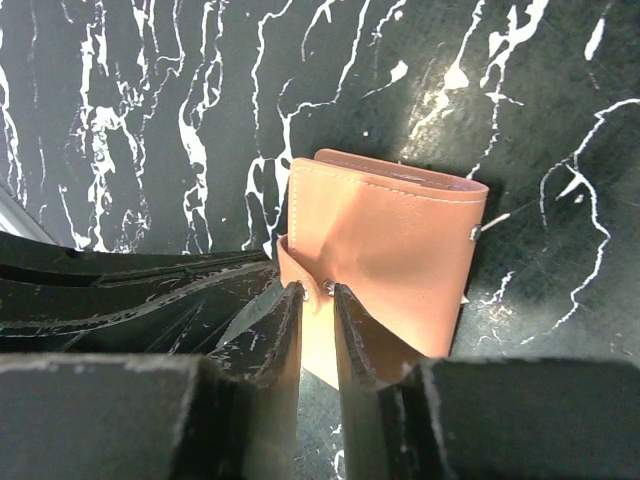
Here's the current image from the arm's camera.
Along the optical axis, what's the offset from pixel x=506, y=22 to pixel x=157, y=45 in m?
Answer:
0.084 m
In this picture, how far from the camera is pixel x=272, y=295 in m?
Answer:
0.217 m
Okay, how far behind pixel x=547, y=447 does pixel x=1, y=144 sit in m?
Answer:
0.316 m
How far apart are pixel x=506, y=22 and pixel x=157, y=45 in real space, point to point in m?
Answer:
0.171 m
I'd like to know which is nearer the camera: pixel x=498, y=419 or pixel x=446, y=157.
Answer:
pixel x=498, y=419
